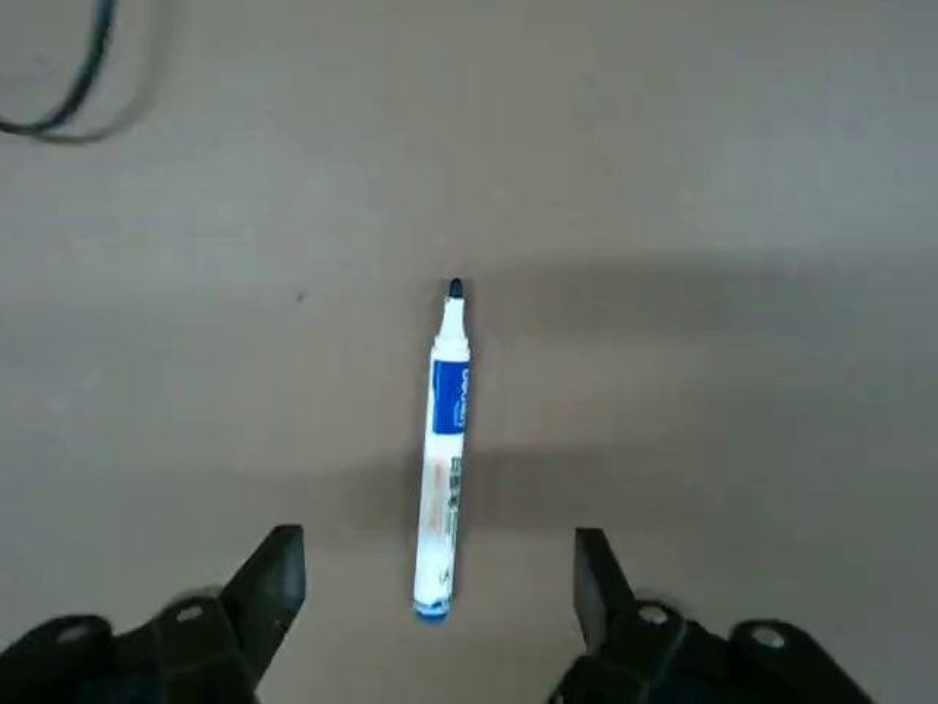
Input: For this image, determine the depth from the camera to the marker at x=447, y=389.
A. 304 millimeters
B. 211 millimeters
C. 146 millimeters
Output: B.
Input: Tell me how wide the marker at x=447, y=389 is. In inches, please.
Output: 0.6 inches.
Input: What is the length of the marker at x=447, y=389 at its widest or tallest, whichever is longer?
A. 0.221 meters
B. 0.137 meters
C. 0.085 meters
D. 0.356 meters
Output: B.
